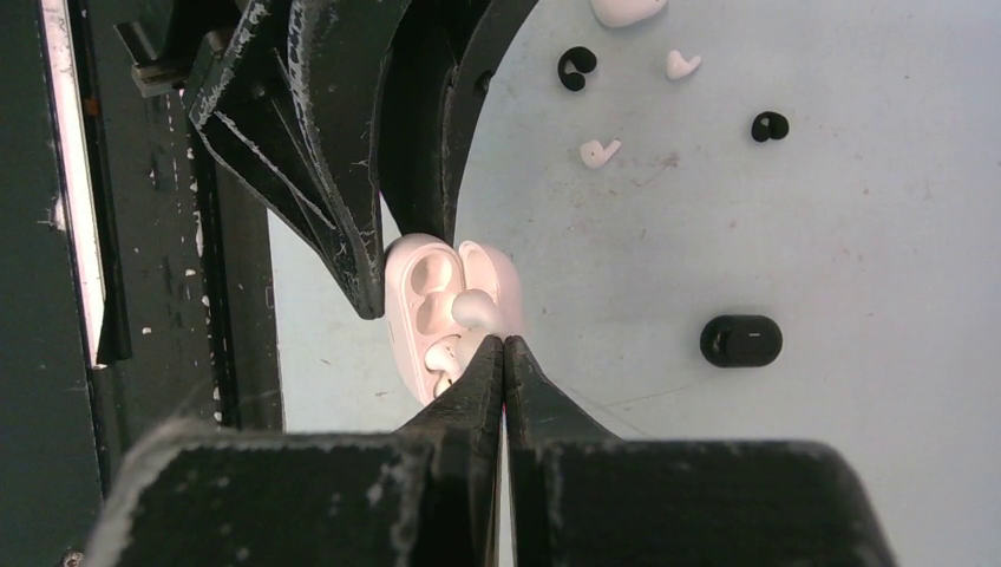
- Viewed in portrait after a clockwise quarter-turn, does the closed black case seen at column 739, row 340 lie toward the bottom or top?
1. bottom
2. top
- 1
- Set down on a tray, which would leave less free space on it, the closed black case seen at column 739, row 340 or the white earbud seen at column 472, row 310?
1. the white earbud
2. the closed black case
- 2
